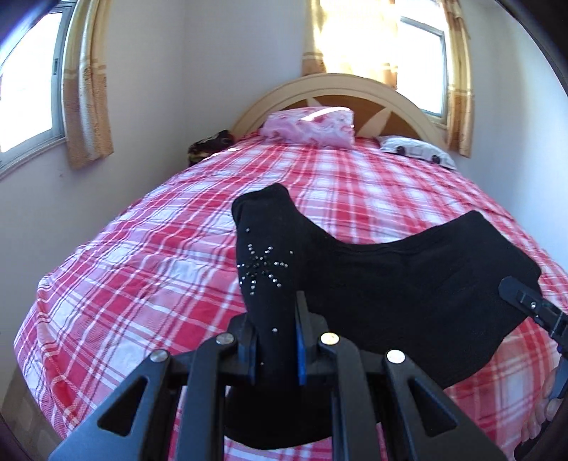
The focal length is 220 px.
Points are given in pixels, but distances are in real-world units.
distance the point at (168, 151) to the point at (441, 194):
1.665 m
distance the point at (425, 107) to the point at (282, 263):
1.989 m
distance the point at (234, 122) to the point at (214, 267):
1.575 m
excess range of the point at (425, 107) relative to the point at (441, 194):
0.614 m
